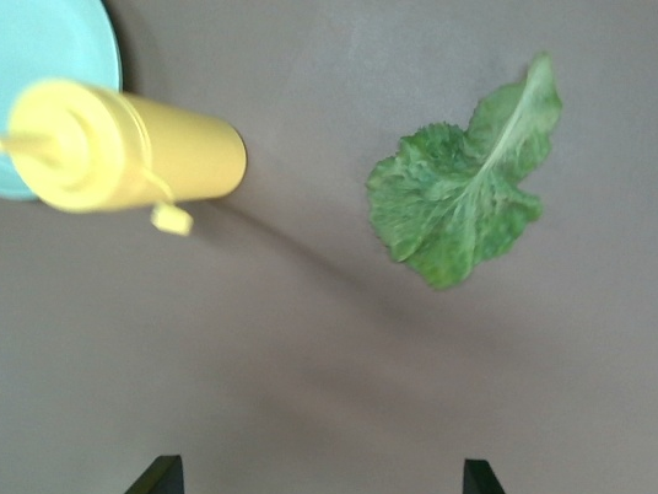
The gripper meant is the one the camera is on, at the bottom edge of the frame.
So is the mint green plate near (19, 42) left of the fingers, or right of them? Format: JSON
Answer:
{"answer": "left"}
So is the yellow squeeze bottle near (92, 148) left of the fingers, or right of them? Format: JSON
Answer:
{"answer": "left"}
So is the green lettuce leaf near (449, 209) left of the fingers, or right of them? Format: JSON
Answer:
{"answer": "right"}
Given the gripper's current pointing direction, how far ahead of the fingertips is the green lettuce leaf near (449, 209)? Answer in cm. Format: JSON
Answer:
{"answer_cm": 20.7}
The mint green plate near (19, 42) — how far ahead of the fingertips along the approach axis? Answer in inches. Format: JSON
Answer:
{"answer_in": 9.7}
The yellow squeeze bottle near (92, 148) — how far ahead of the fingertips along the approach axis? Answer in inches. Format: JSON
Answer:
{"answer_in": 3.0}
